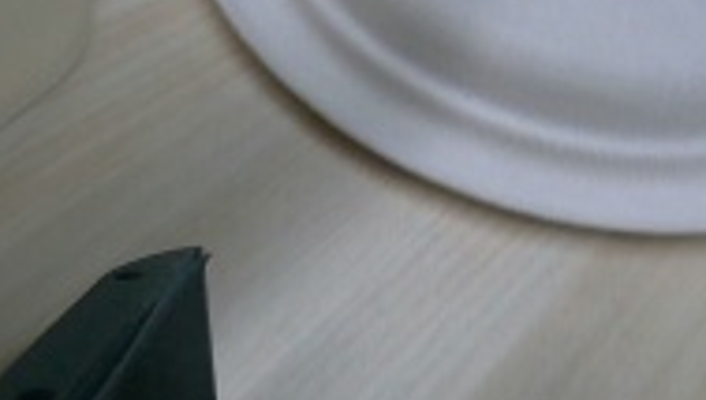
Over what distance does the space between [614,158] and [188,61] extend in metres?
0.086

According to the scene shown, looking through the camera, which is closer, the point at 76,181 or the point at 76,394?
the point at 76,394

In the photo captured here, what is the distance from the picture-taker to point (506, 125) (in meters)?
0.160

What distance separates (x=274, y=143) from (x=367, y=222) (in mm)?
24

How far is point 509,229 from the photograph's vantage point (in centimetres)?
15.0

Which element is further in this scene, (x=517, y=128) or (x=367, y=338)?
(x=517, y=128)

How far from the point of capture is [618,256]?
0.148m

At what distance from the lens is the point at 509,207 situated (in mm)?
151

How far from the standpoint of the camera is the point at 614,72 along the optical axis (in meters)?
0.157

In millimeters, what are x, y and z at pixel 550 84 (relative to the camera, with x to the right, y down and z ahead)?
(39, -23, 158)

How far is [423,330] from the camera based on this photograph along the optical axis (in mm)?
137

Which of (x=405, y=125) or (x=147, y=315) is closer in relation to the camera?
(x=147, y=315)

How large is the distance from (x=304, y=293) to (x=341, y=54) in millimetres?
54

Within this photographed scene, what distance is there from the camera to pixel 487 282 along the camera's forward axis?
0.469 feet

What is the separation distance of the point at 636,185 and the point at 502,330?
4.3 cm

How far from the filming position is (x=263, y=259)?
142 millimetres

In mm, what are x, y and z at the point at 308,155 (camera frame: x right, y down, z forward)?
(-8, -8, 155)

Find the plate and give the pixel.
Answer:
(592, 1)
